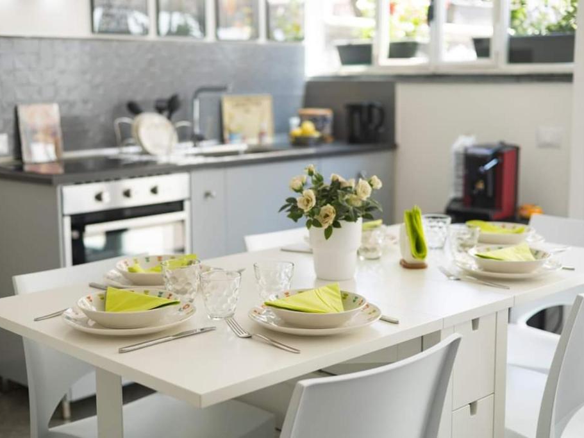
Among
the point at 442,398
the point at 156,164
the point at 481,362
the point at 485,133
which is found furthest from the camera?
the point at 485,133

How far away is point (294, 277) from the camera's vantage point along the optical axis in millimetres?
2453

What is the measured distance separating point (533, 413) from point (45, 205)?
206 cm

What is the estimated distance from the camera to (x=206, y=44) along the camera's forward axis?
15.8 ft

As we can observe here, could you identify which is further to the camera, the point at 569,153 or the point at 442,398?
the point at 569,153

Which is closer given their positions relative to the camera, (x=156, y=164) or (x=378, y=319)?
(x=378, y=319)

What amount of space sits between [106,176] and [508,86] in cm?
211

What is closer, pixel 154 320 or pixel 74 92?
pixel 154 320

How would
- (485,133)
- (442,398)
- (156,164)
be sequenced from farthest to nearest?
1. (485,133)
2. (156,164)
3. (442,398)

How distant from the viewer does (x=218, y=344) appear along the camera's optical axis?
182cm

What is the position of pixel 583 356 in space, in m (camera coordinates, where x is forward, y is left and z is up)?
(2.11, -0.70, -0.33)

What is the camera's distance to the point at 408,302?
7.15 ft

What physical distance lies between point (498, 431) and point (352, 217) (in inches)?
26.7

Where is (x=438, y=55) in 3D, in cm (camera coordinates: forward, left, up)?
(482, -80, 89)

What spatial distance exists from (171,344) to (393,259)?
1.04 meters

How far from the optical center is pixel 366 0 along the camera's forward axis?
16.9 ft

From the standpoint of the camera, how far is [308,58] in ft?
17.9

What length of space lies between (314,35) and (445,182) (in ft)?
4.30

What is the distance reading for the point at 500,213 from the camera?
424 centimetres

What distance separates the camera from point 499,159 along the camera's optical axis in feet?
13.8

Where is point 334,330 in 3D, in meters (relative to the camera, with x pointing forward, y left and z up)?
(1.85, -0.09, -0.23)

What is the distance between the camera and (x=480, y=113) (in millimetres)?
4633

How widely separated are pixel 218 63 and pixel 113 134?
2.65 ft
